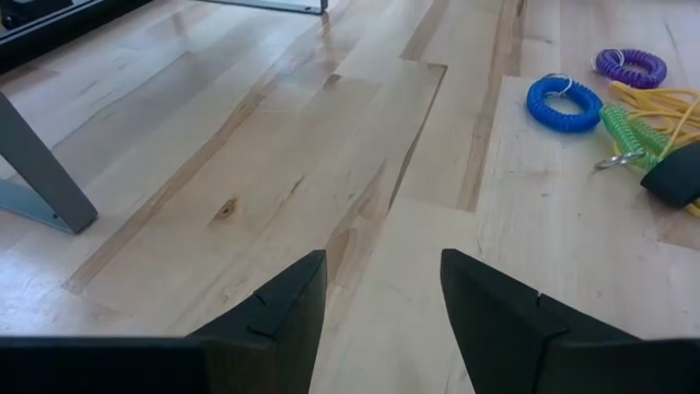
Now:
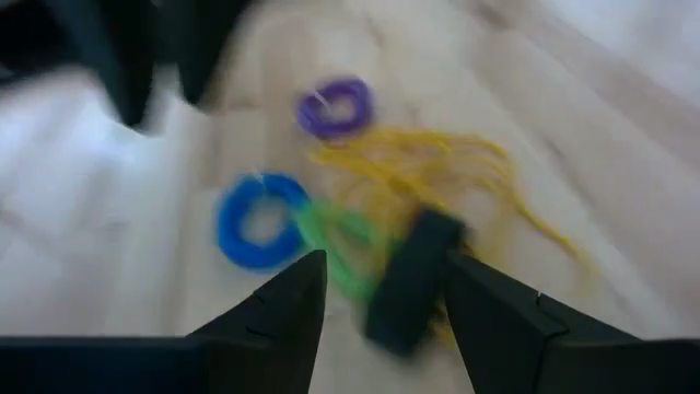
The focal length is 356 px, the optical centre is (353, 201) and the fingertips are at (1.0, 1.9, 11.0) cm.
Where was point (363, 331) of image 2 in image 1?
[640, 180]
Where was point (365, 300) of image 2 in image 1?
[650, 167]
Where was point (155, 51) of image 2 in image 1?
out of view
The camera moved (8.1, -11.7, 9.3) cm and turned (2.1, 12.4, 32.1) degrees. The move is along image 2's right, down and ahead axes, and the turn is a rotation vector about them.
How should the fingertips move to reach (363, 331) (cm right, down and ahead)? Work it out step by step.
Match in image 1: (640, 180)
Lens distortion: small
Without the rotation = (640, 180) rotated by (-2.1, -12.4, -32.1) degrees = (490, 84)
Disparity in y = 84 - 331 = -247 px
Pixels from centre = 84 - 201 = -117 px
Depth = (focal length * move down - pixels from centre * move ahead) / disparity = (356 * (-11.7) - (-117) * 9.3) / (-247) = (-4165.2 - (-1088.1)) / (-247) = -3077.1 / (-247) = 12.5 cm
Right of the camera = (x - centre x) * depth / focal length = (363 - 353) * 12.5 / 356 = 0.4 cm
Down from the camera = (y - centre y) * depth / focal length = (331 - 201) * 12.5 / 356 = 4.6 cm
Offset = (right, down, depth) - fingertips = (0.4, 4.6, 12.5) - (1.0, 1.9, 11.0) = (-0.6, 2.7, 1.5) cm
If I closed now, would that point be between the fingertips? no
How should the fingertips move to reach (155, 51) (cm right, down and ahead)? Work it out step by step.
Match in image 1: out of view, so can't triangulate
Estimated depth: about 9.0 cm
Right of the camera = (x - centre x) * depth / focal length = (155 - 353) * 9.0 / 356 = -5.0 cm
Down from the camera = (y - centre y) * depth / focal length = (51 - 201) * 9.0 / 356 = -3.8 cm
Offset = (right, down, depth) - fingertips = (-5.0, -3.8, 9.0) - (1.0, 1.9, 11.0) = (-6.0, -5.7, -2.0) cm
If I closed now, would that point be between the fingertips? no
